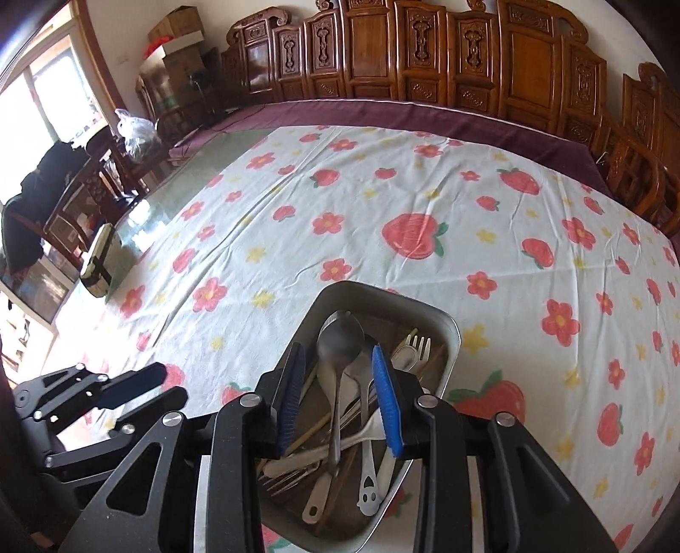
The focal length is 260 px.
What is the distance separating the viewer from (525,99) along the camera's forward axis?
61.9 cm

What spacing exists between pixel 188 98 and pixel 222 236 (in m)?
1.524

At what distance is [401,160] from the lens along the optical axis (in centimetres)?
41.1

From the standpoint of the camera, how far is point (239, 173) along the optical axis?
1.622ft

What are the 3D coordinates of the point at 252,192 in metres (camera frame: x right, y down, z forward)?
(-0.154, -0.169, 0.433)

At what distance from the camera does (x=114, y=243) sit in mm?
429

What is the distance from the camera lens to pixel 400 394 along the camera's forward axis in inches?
3.36

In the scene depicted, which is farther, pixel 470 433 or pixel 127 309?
pixel 127 309

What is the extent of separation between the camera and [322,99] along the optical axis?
1.048 meters

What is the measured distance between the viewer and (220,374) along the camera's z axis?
251 millimetres

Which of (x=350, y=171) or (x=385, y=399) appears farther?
(x=350, y=171)

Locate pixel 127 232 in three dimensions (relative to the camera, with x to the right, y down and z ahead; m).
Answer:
(-0.535, -0.140, 0.495)

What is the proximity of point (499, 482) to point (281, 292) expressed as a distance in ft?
0.909

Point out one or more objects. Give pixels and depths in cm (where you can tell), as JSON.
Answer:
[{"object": "dark strap", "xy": [98, 263]}, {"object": "smiley handle", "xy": [369, 498], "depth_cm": 15.2}, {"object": "large steel spoon", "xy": [340, 340]}, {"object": "fork", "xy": [418, 342], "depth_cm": 21.5}, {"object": "metal tray", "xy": [446, 327], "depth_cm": 19.2}]

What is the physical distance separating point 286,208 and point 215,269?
14.1 centimetres

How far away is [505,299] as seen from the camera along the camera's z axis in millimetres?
240

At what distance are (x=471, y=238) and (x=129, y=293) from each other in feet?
1.795

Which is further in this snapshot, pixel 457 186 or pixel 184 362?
pixel 457 186
